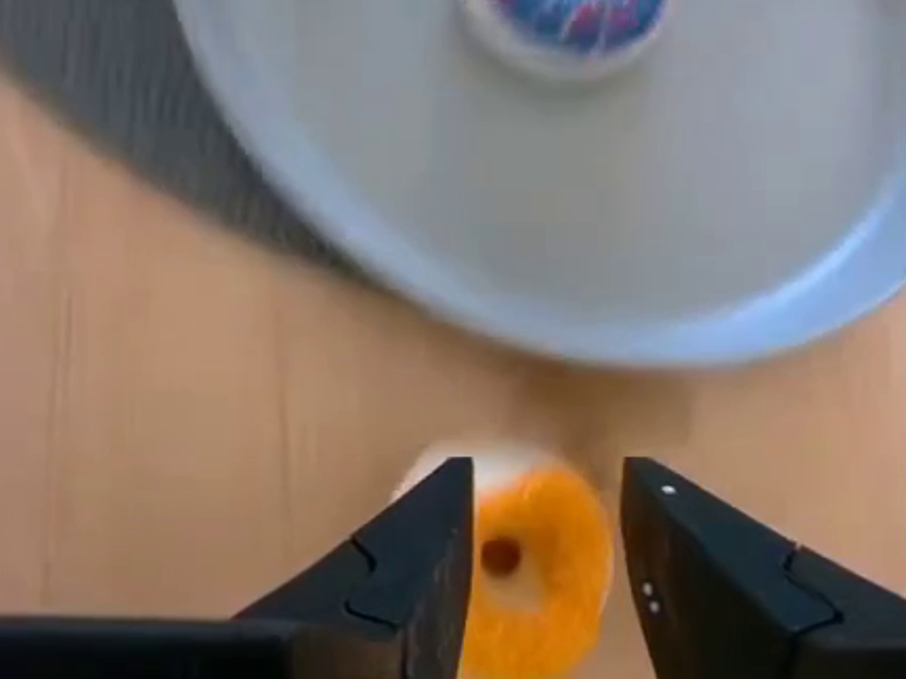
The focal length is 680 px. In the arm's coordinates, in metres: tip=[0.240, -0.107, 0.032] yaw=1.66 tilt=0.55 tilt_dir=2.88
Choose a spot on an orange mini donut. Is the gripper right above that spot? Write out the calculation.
Orange mini donut: at (531, 575)
Going straight down, the gripper lands at: (502, 490)
Offset right in the image ~ 0.007 m
Offset up in the image ~ -0.016 m
Image right, in the arm's axes = (cos(yaw), sin(yaw)) = (cos(1.66), sin(1.66)) = (-0.089, 0.996)
Image up, in the arm's axes = (-sin(yaw), cos(yaw)) = (-0.996, -0.089)
Move = offset right * image right + offset up * image up = 0.007 * (-0.089, 0.996) + (-0.016) * (-0.996, -0.089) = (0.015, 0.008) m
Goal = tip + move = (0.240, -0.107) + (0.015, 0.008) = (0.255, -0.099) m
Length of the move = sqrt(0.015**2 + 0.008**2) = 0.017 m
Lined up (within 0.02 m)? 0.017 < 0.02, so yes
